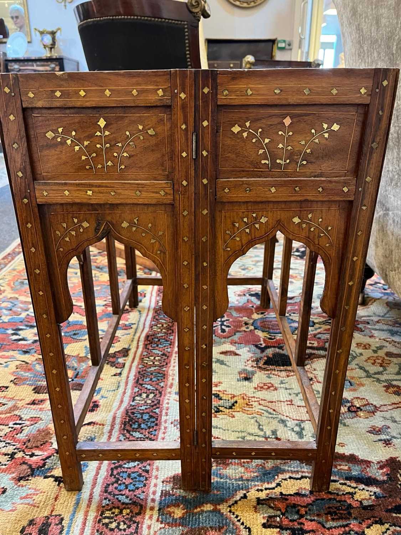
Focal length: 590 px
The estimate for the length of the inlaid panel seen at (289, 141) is 0.170m.
